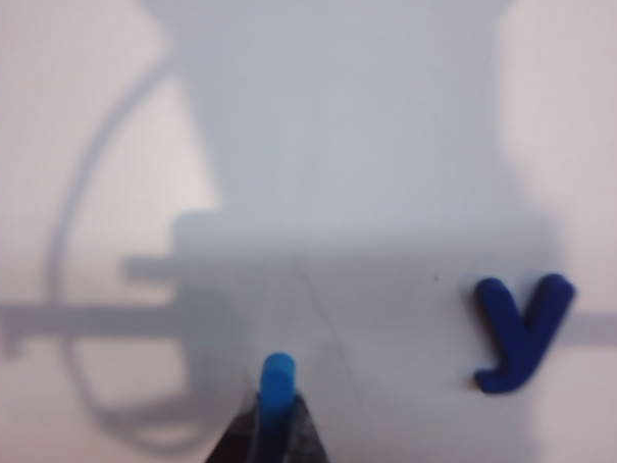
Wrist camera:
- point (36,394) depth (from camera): 137mm
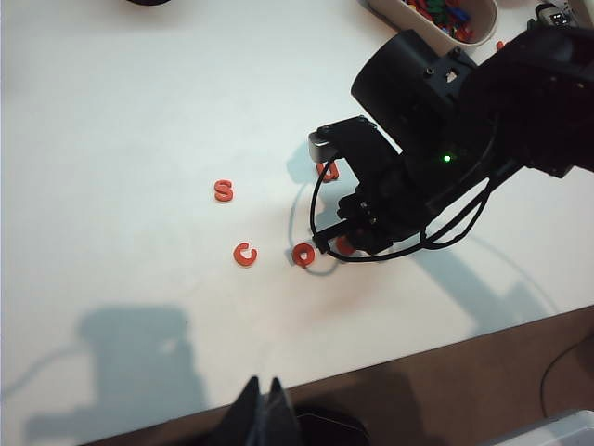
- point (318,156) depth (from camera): 393mm
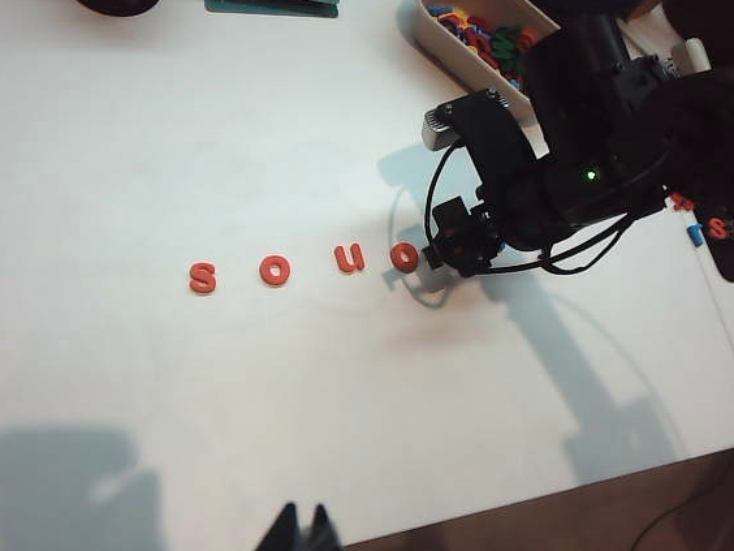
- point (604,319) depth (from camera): 568mm
